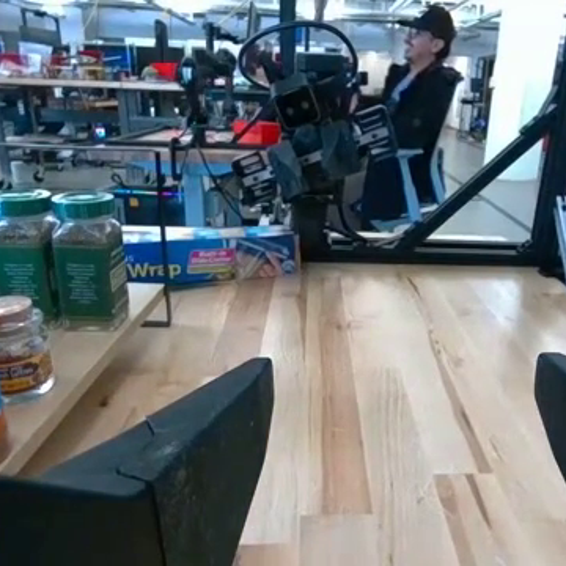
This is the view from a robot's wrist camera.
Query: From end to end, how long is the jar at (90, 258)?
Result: 11.1cm.
